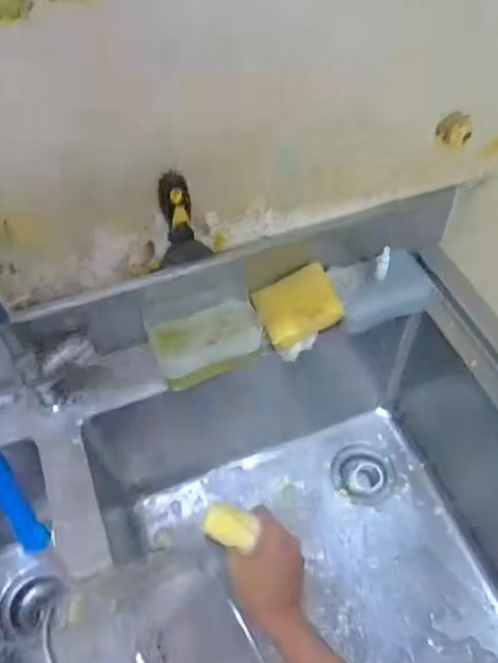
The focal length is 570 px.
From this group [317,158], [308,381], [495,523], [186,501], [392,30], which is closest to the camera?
[392,30]

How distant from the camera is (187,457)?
3.232 ft

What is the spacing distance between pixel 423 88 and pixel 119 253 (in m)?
0.401

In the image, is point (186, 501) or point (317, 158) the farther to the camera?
point (186, 501)

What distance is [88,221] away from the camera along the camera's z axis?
2.052ft

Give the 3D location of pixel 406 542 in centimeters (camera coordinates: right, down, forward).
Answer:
(25.5, 34.2, 90.0)

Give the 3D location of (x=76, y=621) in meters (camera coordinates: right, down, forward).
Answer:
(-0.152, 0.256, 0.500)

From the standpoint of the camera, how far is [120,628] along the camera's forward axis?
0.496 metres

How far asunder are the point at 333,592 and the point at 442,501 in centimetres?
23.5

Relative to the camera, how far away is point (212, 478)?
3.211 feet

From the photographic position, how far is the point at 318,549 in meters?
0.895

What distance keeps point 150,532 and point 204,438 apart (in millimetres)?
181

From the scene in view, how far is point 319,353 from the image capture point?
41.97 inches

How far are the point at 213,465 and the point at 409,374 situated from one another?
38.3cm

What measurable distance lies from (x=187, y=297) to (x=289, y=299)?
0.450 ft

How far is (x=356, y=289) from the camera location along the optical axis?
0.759 metres

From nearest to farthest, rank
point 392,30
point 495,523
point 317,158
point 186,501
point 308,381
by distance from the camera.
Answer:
point 392,30
point 317,158
point 495,523
point 186,501
point 308,381

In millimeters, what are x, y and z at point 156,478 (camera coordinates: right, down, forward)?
(-153, 245, 945)

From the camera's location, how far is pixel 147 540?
35.45 inches

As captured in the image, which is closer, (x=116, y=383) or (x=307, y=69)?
(x=307, y=69)

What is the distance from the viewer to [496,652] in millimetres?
795

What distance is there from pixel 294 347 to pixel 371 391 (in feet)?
1.239

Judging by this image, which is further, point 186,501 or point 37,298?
point 186,501
